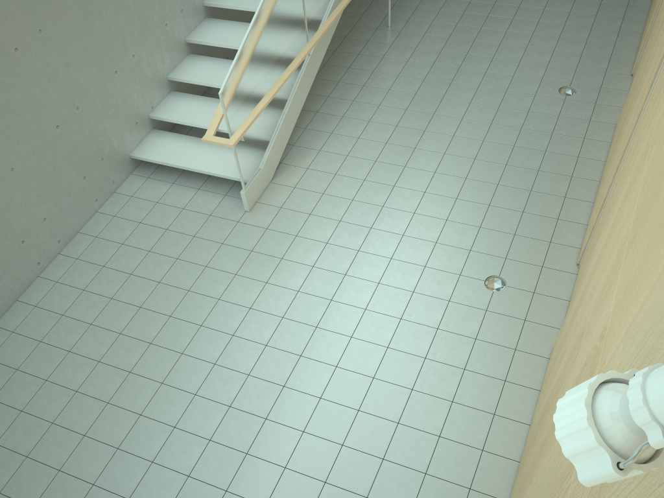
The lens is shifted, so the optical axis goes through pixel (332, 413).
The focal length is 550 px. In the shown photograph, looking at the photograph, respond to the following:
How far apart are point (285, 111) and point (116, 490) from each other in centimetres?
413

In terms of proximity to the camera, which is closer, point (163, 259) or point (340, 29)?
point (163, 259)

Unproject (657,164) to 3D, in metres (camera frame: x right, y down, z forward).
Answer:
(1.21, -0.93, 2.05)

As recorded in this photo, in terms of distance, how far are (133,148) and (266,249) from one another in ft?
6.95

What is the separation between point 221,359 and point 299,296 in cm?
91

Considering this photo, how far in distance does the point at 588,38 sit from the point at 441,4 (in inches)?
79.9

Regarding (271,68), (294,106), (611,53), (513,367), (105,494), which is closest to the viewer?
(105,494)

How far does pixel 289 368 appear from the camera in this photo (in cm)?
451

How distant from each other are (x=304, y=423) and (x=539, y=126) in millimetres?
4282

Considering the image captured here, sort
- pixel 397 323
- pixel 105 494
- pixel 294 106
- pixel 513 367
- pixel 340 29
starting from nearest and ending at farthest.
1. pixel 105 494
2. pixel 513 367
3. pixel 397 323
4. pixel 294 106
5. pixel 340 29

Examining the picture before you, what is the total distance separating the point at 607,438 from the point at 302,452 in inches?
141

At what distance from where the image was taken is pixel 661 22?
13.9 ft

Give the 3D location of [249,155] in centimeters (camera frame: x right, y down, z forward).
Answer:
(-79, -247, 527)

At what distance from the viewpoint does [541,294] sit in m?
4.69

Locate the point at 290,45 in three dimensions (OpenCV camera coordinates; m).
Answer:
(-0.41, -3.58, 5.34)

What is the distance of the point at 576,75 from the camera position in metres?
6.29

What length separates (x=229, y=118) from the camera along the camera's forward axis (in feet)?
15.7

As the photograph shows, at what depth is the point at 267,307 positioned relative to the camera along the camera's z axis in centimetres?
487

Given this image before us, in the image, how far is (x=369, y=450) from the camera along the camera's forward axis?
4.07 m

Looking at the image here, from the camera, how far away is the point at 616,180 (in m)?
3.93

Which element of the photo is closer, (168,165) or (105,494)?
(105,494)

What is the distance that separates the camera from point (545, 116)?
19.5 feet

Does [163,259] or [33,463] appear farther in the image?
[163,259]
